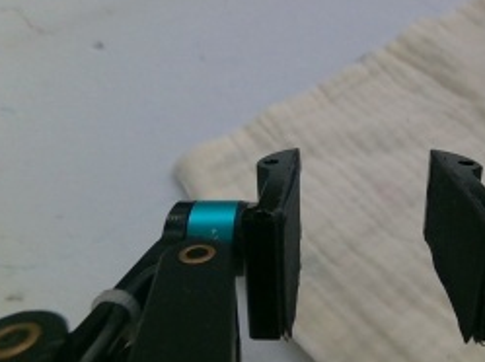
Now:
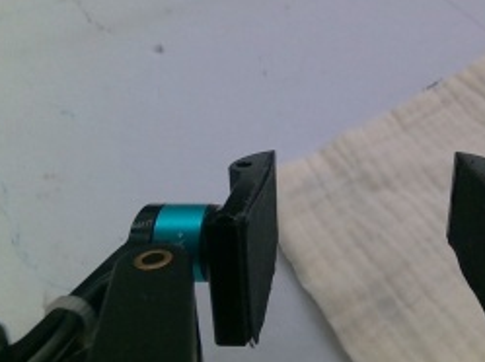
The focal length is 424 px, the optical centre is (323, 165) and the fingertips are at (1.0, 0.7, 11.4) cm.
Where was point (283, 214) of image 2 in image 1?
[203, 187]
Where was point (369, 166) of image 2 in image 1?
[292, 137]
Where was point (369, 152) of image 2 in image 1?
[292, 124]
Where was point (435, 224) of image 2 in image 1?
[361, 186]
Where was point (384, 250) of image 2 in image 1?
[307, 211]
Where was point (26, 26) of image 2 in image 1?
out of view
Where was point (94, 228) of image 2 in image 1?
[32, 211]
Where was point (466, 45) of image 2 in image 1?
[395, 20]
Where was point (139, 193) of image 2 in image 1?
[77, 177]
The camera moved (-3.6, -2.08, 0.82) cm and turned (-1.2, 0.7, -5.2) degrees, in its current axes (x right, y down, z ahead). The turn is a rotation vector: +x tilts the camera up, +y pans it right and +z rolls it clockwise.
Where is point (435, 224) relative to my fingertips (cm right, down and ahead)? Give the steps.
In image 1: (361, 186)
Lens distortion: small
Corrected for the turn = (361, 186) rotated by (1.2, -0.7, 5.2) degrees = (354, 180)
Parallax in x = 354 - 435 = -81 px
Pixels from centre = 354 - 323 = 31 px
Depth = (focal length × move right - pixels from centre × move ahead) / parallax = (424 × (-3.6) - 31 × 0.82) / (-81) = (-1526.4 - 25.42) / (-81) = -1551.82 / (-81) = 19.2 cm
Right of the camera = (x - centre x) × depth / focal length = (435 - 323) × 19.2 / 424 = 5.1 cm
Down from the camera = (y - centre y) × depth / focal length = (224 - 165) × 19.2 / 424 = 2.7 cm
Offset = (right, down, depth) - fingertips = (5.1, 2.7, 19.2) - (1.0, 0.7, 11.4) = (4.1, 2.0, 7.8) cm
Would closing now pinch that exact spot? no
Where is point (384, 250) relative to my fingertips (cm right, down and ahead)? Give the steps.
In image 1: (307, 211)
Lens distortion: small
Corrected for the turn = (307, 211) rotated by (1.2, -0.7, 5.2) degrees = (298, 200)
Parallax in x = 298 - 384 = -86 px
Pixels from centre = 298 - 323 = -25 px
Depth = (focal length × move right - pixels from centre × move ahead) / parallax = (424 × (-3.6) - (-25) × 0.82) / (-86) = (-1526.4 - (-20.5)) / (-86) = -1505.9 / (-86) = 17.5 cm
Right of the camera = (x - centre x) × depth / focal length = (384 - 323) × 17.5 / 424 = 2.5 cm
Down from the camera = (y - centre y) × depth / focal length = (250 - 165) × 17.5 / 424 = 3.5 cm
Offset = (right, down, depth) - fingertips = (2.5, 3.5, 17.5) - (1.0, 0.7, 11.4) = (1.5, 2.8, 6.1) cm
Would closing now pinch that exact spot? no
